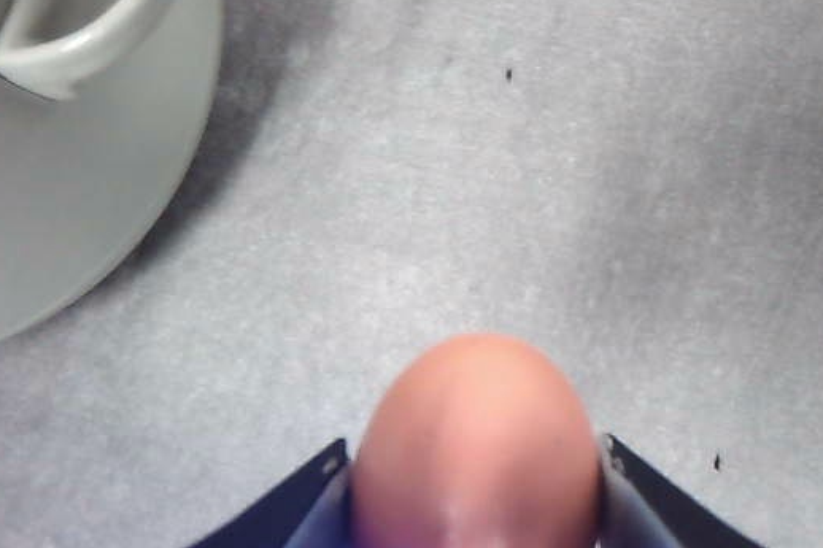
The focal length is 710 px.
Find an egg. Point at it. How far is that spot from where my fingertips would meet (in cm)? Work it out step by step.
Where the fingertips would meet: at (474, 456), depth: about 13.4 cm
Egg: at (474, 475), depth: about 10.4 cm
Ahead = object depth - fingertip depth = 10.4 - 13.4 = -3.0 cm
Right of the fingertips: about 0.0 cm
Down from the fingertips: about -0.3 cm
Straight-line distance = sqrt(ahead^2 + right^2 + down^2) = sqrt((-3.0)^2 + 0.0^2 + (-0.3)^2) = 3.0 cm
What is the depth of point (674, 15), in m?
0.28
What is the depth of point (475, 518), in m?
0.10
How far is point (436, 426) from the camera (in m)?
0.11
